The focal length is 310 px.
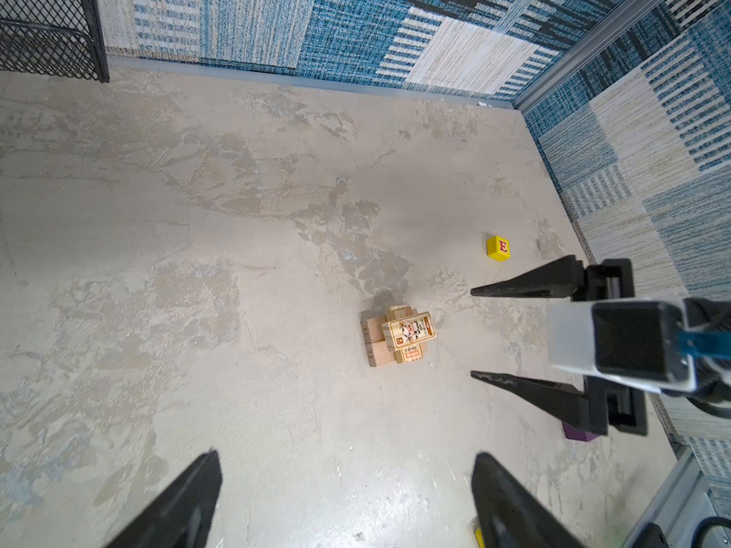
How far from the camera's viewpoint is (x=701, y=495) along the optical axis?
1.962 ft

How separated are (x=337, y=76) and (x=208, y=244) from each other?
344 millimetres

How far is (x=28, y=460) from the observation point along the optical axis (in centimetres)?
20.9

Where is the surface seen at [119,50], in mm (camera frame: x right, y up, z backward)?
(-281, 240, -327)

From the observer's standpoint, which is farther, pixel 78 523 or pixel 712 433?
pixel 712 433

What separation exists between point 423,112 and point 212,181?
1.257ft

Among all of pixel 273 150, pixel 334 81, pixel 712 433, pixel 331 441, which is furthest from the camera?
pixel 712 433

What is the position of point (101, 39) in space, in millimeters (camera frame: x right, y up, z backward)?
(-218, 181, -234)

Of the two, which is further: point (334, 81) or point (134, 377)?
point (334, 81)

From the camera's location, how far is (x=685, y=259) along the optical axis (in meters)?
0.58

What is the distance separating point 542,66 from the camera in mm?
657

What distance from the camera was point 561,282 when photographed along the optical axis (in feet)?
0.74

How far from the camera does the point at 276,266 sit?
0.34 meters

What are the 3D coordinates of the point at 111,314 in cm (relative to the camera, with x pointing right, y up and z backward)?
(-22.0, -3.3, -25.3)

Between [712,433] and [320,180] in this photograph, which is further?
[712,433]

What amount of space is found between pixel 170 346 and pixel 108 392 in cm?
5.2

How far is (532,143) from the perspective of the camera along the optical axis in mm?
687

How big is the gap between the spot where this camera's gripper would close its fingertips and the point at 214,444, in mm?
231

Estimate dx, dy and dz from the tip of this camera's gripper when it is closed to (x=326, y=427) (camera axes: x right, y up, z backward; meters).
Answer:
(-0.034, -0.098, -0.220)

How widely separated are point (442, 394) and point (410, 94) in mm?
465

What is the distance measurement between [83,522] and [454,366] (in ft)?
1.25

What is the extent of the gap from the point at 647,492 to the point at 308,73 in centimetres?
81.6

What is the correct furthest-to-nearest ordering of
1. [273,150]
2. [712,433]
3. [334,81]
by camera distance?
[712,433], [334,81], [273,150]

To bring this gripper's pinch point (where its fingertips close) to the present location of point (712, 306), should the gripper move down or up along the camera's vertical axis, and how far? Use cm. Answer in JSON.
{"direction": "up", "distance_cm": 2.9}

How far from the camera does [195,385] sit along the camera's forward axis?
27.0 centimetres

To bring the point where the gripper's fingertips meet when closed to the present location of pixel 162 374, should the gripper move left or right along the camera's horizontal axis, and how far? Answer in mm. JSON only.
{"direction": "left", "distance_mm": 170}

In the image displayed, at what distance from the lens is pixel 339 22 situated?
0.41m
